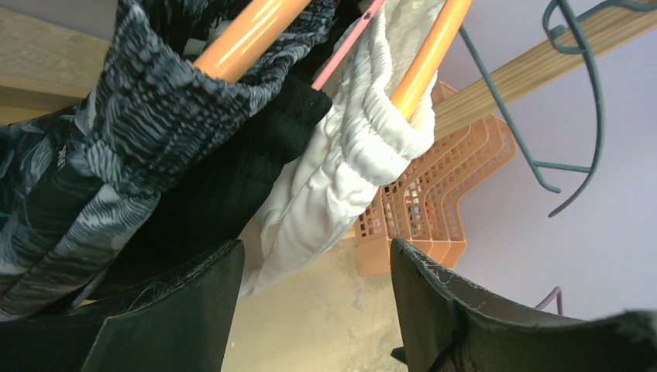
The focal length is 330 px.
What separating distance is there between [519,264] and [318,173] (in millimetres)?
844

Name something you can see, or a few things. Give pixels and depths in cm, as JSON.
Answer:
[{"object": "camo shorts", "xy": [101, 155], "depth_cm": 8.7}]

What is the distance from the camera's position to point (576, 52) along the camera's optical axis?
33.6 centimetres

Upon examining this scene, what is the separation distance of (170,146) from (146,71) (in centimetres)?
1.9

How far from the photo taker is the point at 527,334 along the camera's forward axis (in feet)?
0.150

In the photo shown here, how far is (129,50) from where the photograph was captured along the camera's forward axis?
0.072 meters

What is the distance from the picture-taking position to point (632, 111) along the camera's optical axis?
26.97 inches

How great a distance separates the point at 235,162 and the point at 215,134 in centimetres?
4.6

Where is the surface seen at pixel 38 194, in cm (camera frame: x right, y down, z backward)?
(-8.4, 0.1, -9.3)

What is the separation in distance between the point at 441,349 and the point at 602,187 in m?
0.840

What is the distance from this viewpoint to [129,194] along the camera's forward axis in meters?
0.091

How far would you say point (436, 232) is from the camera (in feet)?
2.859

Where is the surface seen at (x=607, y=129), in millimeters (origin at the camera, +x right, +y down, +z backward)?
(592, -130, -712)

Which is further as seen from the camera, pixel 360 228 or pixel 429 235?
pixel 429 235

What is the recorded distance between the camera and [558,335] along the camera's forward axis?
42 mm

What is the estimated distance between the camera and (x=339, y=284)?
664mm

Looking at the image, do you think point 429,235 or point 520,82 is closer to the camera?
point 520,82

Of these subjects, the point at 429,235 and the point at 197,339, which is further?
the point at 429,235
